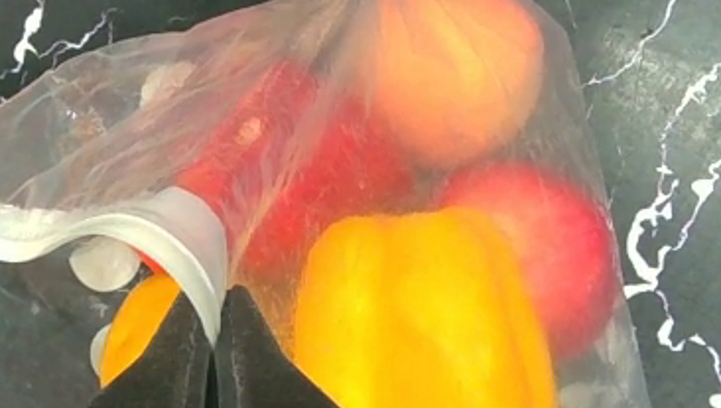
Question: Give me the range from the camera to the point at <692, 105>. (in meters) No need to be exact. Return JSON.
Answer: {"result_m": 0.35}

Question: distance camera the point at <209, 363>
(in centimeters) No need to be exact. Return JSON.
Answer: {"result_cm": 11}

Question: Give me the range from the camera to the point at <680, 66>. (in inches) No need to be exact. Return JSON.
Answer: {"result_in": 14}

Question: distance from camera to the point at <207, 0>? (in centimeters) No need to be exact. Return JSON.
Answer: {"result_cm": 40}

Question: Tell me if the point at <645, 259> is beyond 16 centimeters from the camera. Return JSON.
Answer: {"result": true}

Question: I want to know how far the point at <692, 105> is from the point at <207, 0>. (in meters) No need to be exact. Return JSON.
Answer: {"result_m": 0.21}

